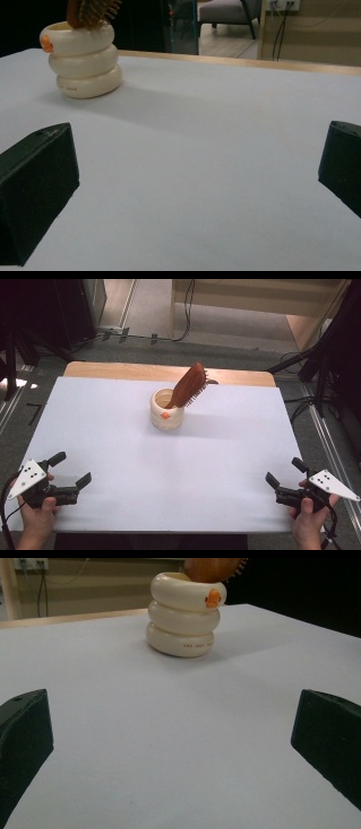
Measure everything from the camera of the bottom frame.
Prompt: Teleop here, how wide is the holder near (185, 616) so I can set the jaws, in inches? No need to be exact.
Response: ~4 in.

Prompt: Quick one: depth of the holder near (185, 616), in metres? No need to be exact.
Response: ~0.32 m.

